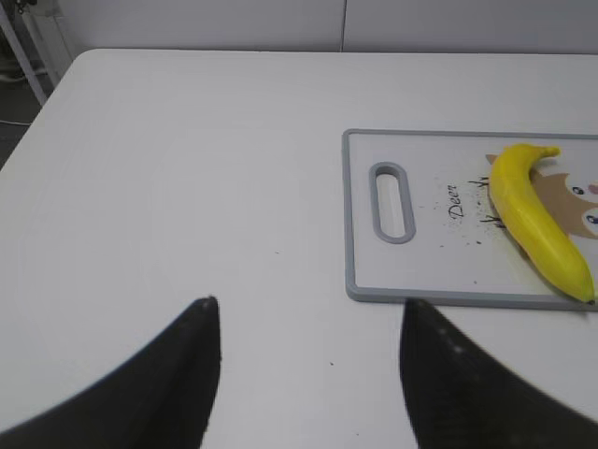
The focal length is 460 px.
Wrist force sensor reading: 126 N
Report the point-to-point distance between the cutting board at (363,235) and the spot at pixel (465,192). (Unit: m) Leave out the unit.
0.125
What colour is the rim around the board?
Grey
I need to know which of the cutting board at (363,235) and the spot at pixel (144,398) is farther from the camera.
cutting board at (363,235)
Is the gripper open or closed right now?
The gripper is open, with a clear gap between its two fingers.
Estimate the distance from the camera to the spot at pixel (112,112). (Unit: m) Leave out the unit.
0.575
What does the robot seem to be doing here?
It may be getting ready to pick up the fruit lying on the board, though it hasn't grasped anything yet.
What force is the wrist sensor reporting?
The wrist force sensor is reporting 126 N.
